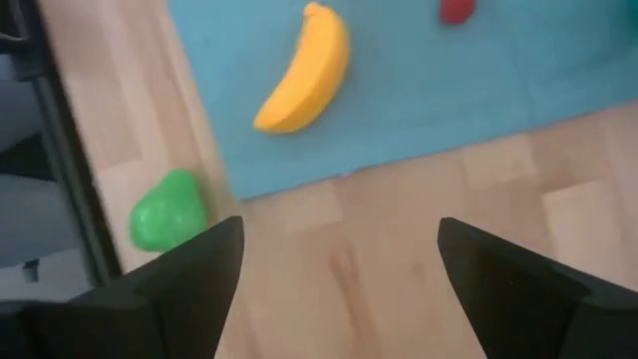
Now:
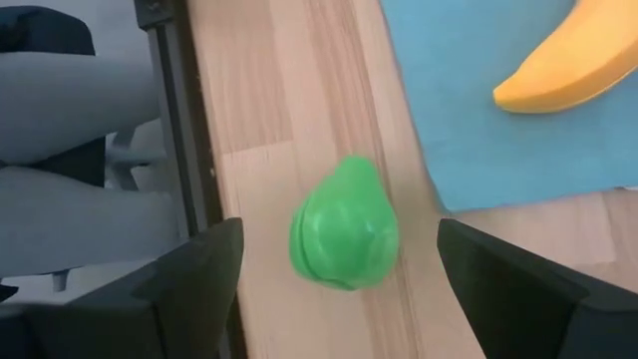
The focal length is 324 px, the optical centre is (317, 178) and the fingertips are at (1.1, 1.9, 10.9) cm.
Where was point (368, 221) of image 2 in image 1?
[176, 211]
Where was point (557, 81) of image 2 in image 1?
[284, 112]
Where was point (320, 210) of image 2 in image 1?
[147, 207]
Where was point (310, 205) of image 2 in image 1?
[141, 204]
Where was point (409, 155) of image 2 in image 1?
[216, 161]
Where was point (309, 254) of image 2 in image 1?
[140, 236]
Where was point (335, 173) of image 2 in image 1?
[162, 180]
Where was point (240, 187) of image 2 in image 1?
[112, 193]
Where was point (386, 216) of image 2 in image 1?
[188, 207]
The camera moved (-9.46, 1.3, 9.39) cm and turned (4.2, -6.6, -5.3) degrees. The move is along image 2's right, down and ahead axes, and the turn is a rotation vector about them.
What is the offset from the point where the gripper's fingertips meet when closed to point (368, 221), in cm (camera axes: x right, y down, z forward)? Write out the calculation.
In image 1: (176, 211)
Lens distortion: small
Corrected for the turn = (176, 211) rotated by (-4.2, 6.6, 5.3) degrees = (214, 222)
Shift in x = 214 - 368 = -154 px
Pixels from centre = 214 - 317 = -103 px
Depth = (focal length * move right - pixels from centre * move ahead) / shift = (324 * (-9.46) - (-103) * 9.39) / (-154) = (-3065.04 - (-967.17)) / (-154) = -2097.87 / (-154) = 13.6 cm
Right of the camera = (x - centre x) * depth / focal length = (368 - 317) * 13.6 / 324 = 2.1 cm
Down from the camera = (y - centre y) * depth / focal length = (221 - 178) * 13.6 / 324 = 1.8 cm
Offset = (right, down, depth) - fingertips = (2.1, 1.8, 13.6) - (1.1, 1.9, 10.9) = (1.0, -0.1, 2.7) cm
Between the fingers? no
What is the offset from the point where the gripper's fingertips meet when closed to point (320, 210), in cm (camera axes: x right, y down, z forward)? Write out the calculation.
In image 1: (147, 207)
Lens distortion: small
Corrected for the turn = (147, 207) rotated by (-4.2, 6.6, 5.3) degrees = (188, 215)
Shift in x = 188 - 320 = -132 px
Pixels from centre = 188 - 317 = -129 px
Depth = (focal length * move right - pixels from centre * move ahead) / shift = (324 * (-9.46) - (-129) * 9.39) / (-132) = (-3065.04 - (-1211.31)) / (-132) = -1853.73 / (-132) = 14.0 cm
Right of the camera = (x - centre x) * depth / focal length = (320 - 317) * 14.0 / 324 = 0.1 cm
Down from the camera = (y - centre y) * depth / focal length = (210 - 178) * 14.0 / 324 = 1.4 cm
Offset = (right, down, depth) - fingertips = (0.1, 1.4, 14.0) - (1.1, 1.9, 10.9) = (-1.0, -0.5, 3.1) cm
Between the fingers? no
